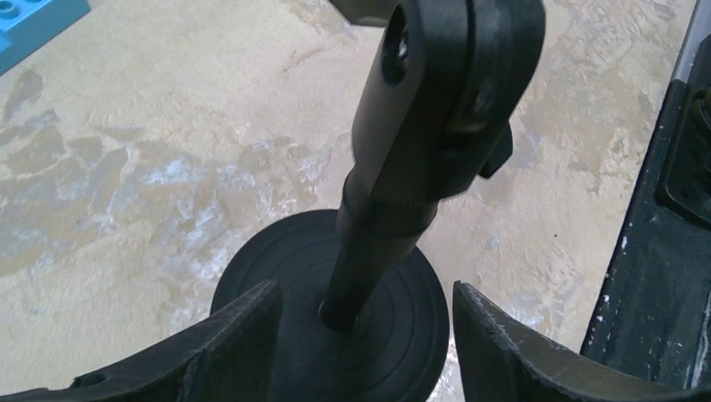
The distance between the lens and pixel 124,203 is 231mm.
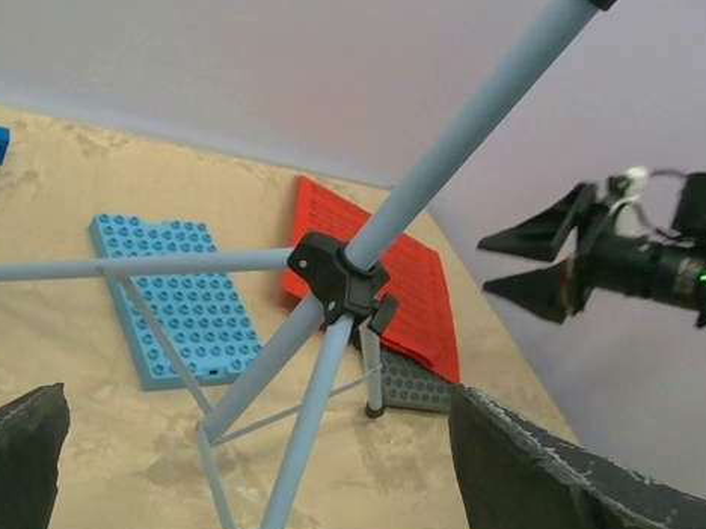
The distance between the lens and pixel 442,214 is 1115mm.
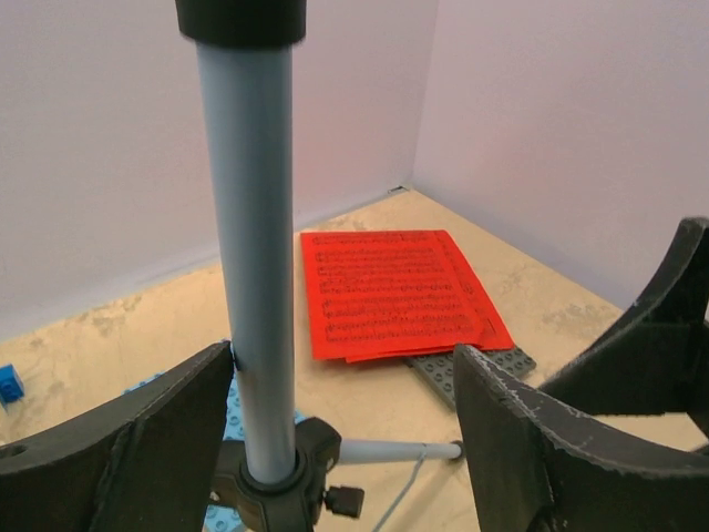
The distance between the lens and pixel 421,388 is 545mm.
